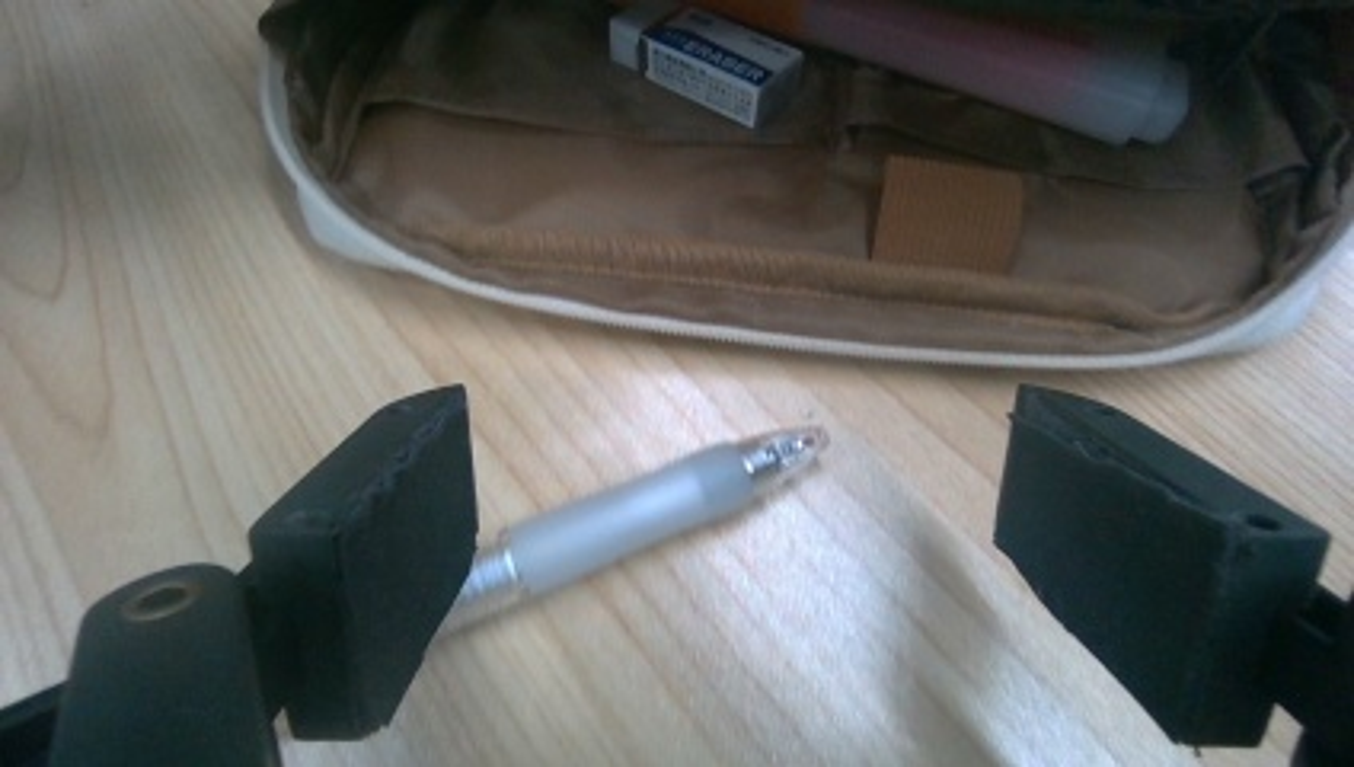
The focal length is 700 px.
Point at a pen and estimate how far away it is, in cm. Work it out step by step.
Position in the image: (550, 551)
Endpoints: (616, 490), (641, 549)
Size in pixels = √((641 − 616)² + (549 − 490)²) = 64 px
Actual size ≈ 1.0 cm
Depth = focal length × actual size ÷ size in pixels = 700 × 1.0 ÷ 64 = 10.9 cm
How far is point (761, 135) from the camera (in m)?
0.148
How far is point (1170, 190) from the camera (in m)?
0.141
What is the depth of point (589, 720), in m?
0.102
